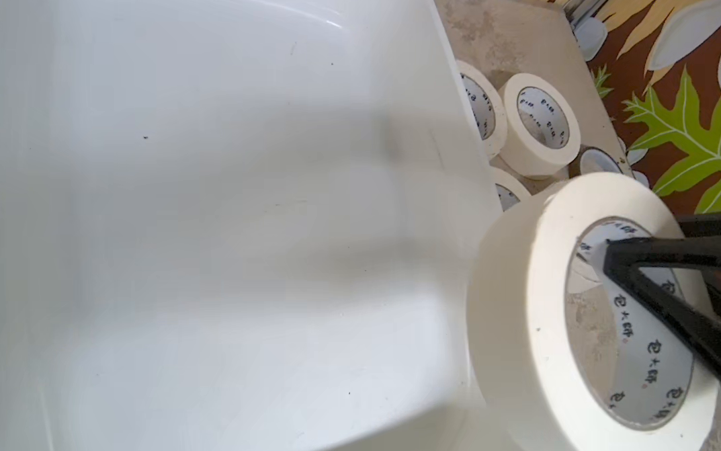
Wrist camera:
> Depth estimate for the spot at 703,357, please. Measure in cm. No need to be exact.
18 centimetres.
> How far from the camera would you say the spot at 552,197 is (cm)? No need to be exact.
17 centimetres.
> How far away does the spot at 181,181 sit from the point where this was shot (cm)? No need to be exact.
36 centimetres.
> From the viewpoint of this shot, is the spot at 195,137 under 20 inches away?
Yes.
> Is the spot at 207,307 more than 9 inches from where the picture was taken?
Yes.
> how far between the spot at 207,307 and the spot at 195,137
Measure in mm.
134 millimetres.
